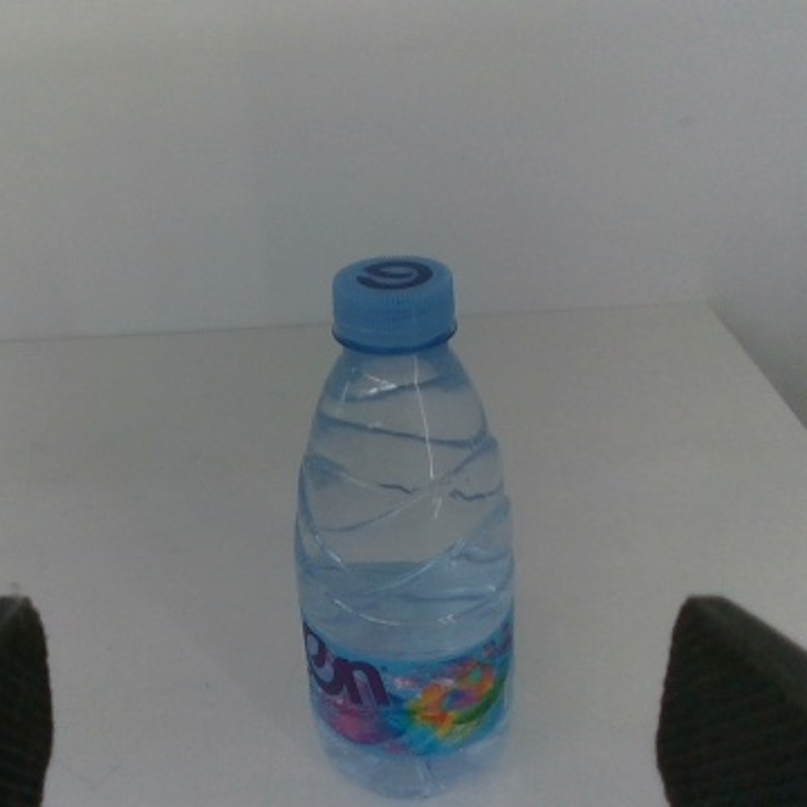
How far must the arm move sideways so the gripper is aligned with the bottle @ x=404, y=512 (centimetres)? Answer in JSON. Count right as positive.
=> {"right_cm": 2.0}
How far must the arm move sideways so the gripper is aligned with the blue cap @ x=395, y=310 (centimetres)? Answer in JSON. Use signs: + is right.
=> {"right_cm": 1.5}
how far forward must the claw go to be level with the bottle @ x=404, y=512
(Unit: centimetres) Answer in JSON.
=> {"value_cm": 14.0}
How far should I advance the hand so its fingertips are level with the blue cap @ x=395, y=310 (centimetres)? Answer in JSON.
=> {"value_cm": 13.9}
